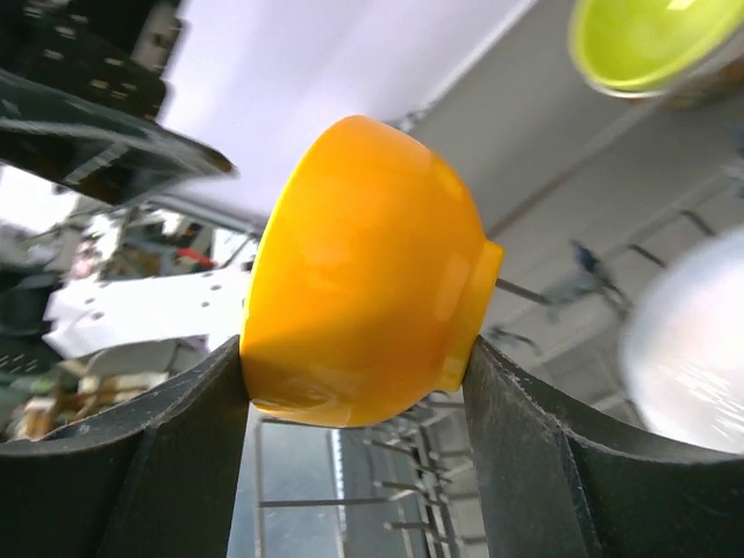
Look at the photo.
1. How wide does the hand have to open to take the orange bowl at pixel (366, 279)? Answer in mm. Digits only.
66
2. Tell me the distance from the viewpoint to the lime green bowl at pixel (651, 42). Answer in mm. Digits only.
303
